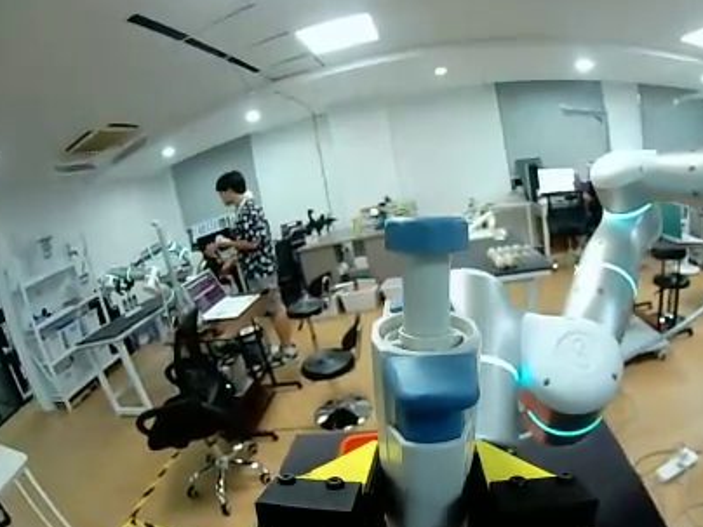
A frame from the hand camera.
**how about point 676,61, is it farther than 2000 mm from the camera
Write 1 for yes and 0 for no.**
1

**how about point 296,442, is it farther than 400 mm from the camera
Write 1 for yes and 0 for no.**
1

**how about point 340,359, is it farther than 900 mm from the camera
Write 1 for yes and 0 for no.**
1

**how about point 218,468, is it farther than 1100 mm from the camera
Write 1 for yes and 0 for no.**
1

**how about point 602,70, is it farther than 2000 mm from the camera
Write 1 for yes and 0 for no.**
1

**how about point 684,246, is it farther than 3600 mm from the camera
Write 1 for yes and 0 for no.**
0

